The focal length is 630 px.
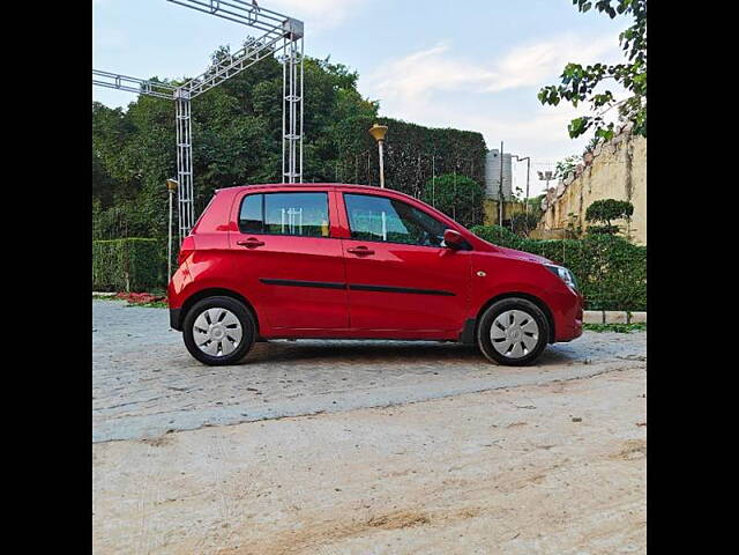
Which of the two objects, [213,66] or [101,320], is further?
[213,66]

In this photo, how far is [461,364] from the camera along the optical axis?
5867mm

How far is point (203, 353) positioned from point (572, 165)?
1468 cm

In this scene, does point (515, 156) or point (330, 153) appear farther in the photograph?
point (330, 153)

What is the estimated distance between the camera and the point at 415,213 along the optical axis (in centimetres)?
590

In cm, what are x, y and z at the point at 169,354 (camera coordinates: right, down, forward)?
(-208, 80, 657)

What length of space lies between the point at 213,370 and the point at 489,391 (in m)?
2.40

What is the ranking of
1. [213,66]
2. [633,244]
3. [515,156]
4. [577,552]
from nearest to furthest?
1. [577,552]
2. [633,244]
3. [213,66]
4. [515,156]

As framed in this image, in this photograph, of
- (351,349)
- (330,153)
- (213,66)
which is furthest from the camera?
(330,153)

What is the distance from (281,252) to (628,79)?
319 cm

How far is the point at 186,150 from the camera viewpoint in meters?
19.0

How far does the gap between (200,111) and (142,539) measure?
2402 centimetres

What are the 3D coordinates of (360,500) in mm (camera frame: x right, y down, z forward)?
(-36, 917, 2611)

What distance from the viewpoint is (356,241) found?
578 centimetres

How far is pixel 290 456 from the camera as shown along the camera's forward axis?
3.22 meters

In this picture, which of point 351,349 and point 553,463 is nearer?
point 553,463

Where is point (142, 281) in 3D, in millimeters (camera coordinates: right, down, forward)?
(-6327, 113, 17641)

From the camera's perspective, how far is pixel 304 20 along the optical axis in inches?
488

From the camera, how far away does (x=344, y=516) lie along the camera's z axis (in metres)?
2.44

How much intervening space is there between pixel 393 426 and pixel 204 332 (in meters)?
2.50

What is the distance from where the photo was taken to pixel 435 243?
19.2 feet

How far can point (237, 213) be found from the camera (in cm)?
581

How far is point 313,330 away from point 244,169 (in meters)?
17.1
